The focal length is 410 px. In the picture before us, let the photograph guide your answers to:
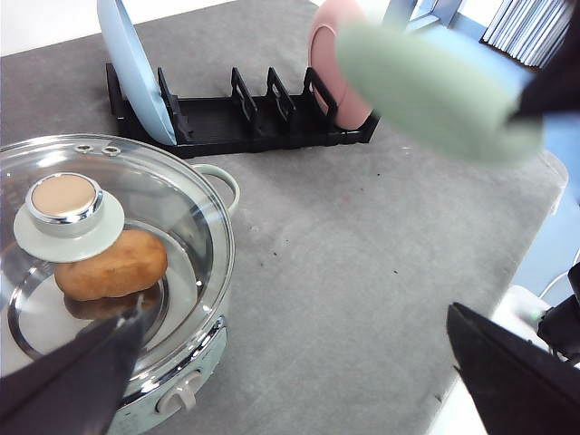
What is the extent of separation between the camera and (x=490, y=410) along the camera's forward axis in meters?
0.089

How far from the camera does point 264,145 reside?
644 mm

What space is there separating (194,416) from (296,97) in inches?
21.57

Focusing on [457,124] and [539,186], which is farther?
[539,186]

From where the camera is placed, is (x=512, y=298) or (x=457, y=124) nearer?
(x=457, y=124)

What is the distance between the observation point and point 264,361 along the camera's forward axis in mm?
437

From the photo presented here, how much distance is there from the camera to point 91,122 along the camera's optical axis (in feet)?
1.974

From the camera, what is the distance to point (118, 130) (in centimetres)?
60.3

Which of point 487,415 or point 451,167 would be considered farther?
point 451,167

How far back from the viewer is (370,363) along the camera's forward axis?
462mm

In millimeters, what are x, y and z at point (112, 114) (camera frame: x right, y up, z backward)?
(-284, 154, -622)

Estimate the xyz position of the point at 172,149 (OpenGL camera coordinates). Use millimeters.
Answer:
(-179, 93, -571)

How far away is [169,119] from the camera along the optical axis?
55.9cm

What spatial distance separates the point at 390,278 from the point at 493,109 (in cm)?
30.6

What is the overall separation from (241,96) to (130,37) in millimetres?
208

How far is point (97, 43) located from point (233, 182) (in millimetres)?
504

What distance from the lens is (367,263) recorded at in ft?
1.814

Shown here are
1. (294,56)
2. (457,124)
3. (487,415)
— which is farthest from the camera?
(294,56)

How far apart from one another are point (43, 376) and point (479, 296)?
22.36 inches

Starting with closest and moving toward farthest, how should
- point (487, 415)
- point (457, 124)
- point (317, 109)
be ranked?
1. point (487, 415)
2. point (457, 124)
3. point (317, 109)

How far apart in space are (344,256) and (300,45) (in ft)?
1.816

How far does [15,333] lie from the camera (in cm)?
36.1

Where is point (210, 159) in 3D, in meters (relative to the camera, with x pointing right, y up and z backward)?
(-0.136, 0.085, -0.612)
